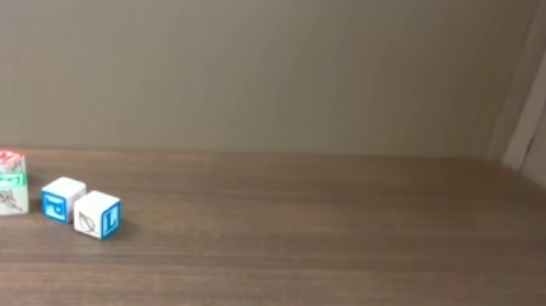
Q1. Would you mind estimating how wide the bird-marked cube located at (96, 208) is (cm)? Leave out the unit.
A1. 4.1

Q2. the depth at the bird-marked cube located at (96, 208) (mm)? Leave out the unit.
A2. 446

